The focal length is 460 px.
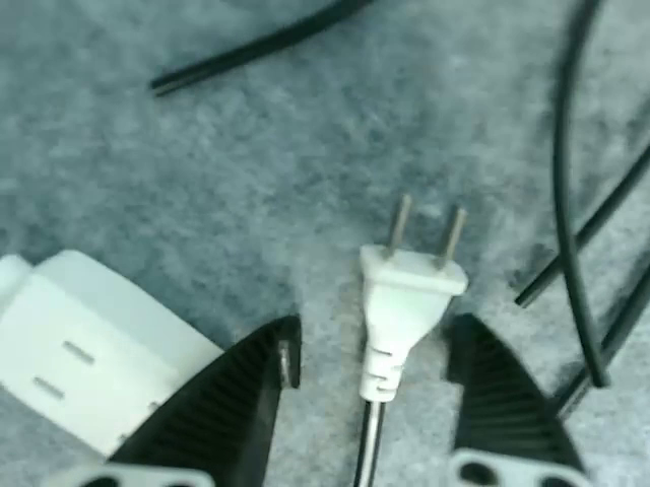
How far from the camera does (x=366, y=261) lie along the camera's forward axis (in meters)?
0.106

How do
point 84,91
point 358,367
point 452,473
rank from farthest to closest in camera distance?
point 358,367 → point 84,91 → point 452,473

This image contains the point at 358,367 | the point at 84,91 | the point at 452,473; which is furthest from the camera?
the point at 358,367

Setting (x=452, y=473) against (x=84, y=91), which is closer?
(x=452, y=473)

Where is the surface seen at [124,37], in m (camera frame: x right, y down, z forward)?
(-0.042, -0.041, 0.091)

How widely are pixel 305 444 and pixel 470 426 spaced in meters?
0.058

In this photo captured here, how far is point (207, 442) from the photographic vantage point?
0.084 meters

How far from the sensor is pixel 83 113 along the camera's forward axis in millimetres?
96

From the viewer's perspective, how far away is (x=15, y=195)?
10.1 cm

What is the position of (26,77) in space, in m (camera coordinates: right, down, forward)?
(-0.063, -0.034, 0.093)

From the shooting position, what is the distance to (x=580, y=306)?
0.306ft

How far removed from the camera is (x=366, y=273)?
0.344 ft

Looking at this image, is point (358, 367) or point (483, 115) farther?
point (358, 367)

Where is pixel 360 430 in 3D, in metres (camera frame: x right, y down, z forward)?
(0.006, 0.051, 0.125)

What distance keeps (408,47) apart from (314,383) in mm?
84

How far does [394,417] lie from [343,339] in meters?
0.028

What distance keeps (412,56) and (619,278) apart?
0.074 metres

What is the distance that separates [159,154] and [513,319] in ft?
0.303

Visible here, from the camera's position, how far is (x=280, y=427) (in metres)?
0.125

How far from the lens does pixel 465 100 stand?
9.8cm

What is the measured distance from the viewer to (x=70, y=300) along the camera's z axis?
0.096m
